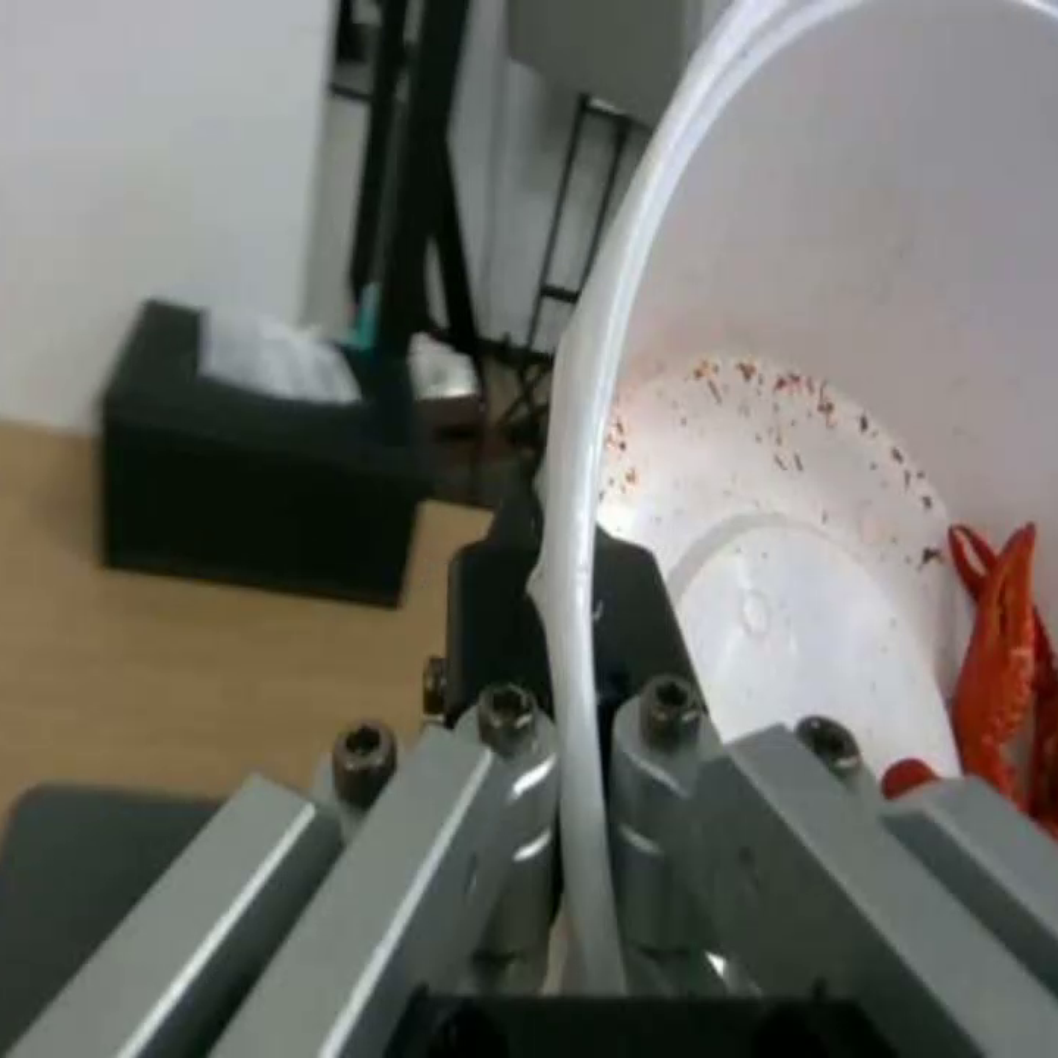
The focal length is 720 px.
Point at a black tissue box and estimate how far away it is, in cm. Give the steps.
Location: (238, 487)
Edges: (103, 429), (429, 475)
Apparent size = √((429 − 103)² + (475 − 429)²) = 329 px
Actual size ≈ 19.9 cm
Distance from the camera = focal length × actual size / apparent size = 720 × 19.9 / 329 = 43.6 cm
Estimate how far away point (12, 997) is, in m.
0.293
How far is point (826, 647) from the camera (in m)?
0.203
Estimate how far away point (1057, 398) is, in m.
0.211
